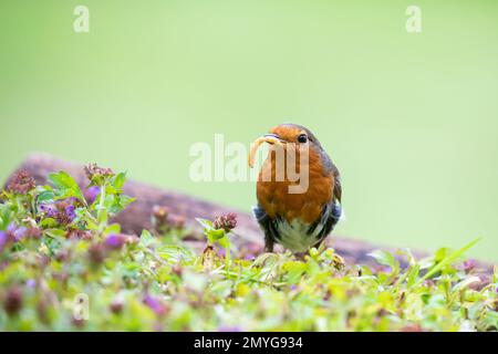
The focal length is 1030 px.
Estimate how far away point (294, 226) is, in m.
0.864
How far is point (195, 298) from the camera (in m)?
0.560
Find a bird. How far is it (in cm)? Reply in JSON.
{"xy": [296, 207], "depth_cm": 85.5}
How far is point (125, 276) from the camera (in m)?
0.577
